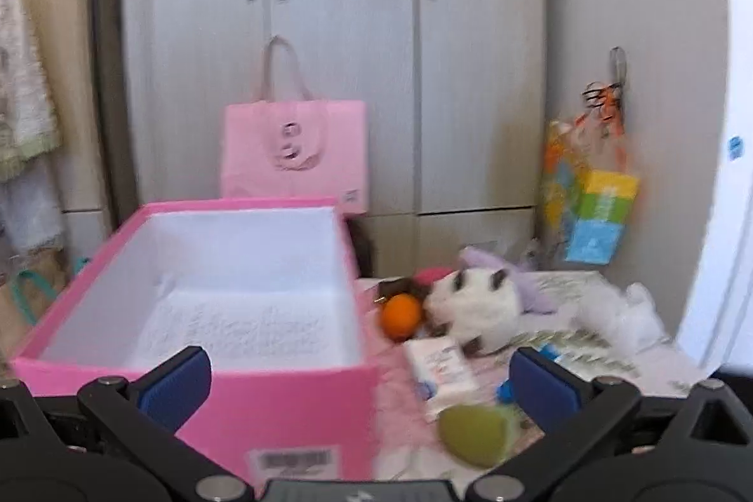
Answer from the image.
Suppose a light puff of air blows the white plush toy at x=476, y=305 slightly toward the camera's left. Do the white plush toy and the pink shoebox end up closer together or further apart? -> closer together
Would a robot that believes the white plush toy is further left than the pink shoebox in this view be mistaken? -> yes
